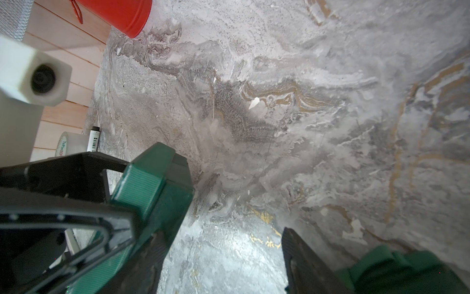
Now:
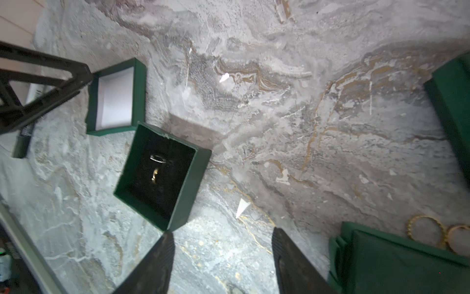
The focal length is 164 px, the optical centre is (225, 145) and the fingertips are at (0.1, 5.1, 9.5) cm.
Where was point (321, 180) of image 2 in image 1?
[427, 241]
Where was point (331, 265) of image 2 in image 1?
out of view
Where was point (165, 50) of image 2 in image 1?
[190, 84]
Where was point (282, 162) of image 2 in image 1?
[349, 209]
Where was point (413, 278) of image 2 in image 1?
out of view
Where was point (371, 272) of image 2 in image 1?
out of view
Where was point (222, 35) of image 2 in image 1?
[247, 56]
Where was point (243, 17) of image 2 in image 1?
[268, 30]
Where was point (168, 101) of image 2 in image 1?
[196, 136]
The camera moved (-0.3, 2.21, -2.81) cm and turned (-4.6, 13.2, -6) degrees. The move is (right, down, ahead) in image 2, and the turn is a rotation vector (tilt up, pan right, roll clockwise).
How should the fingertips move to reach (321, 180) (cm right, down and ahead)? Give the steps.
Match in image 1: (427, 241)
Lens distortion: small
Without the rotation = (427, 241) rotated by (4.6, -13.2, 6) degrees = (339, 222)
Parallax in y = 222 − 180 = 42 px
Pixels from centre = 222 − 145 = 77 px
Depth = (focal length × move down − pixels from centre × move ahead) ÷ parallax = (164 × 2.21 − 77 × (-2.81)) ÷ 42 = (362.44 − (-216.37)) ÷ 42 = 578.81 ÷ 42 = 13.8 cm
Right of the camera = (x − centre x) × depth ÷ focal length = (321 − 225) × 13.8 ÷ 164 = 8.1 cm
Down from the camera = (y − centre y) × depth ÷ focal length = (180 − 145) × 13.8 ÷ 164 = 2.9 cm
From the fingertips = (right, down, depth) − fingertips = (8.1, 2.9, 13.8) − (0.1, 5.1, 9.5) = (8.0, -2.2, 4.3) cm
Between the fingers? no
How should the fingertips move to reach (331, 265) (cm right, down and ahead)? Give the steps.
Match in image 1: out of view, so can't triangulate
Depth by eye ≈ 12.0 cm
Right of the camera ≈ 7.8 cm
Down from the camera ≈ 8.2 cm
From the fingertips = (right, down, depth) − fingertips = (7.8, 8.2, 12.0) − (0.1, 5.1, 9.5) = (7.7, 3.1, 2.5) cm
Between the fingers? no
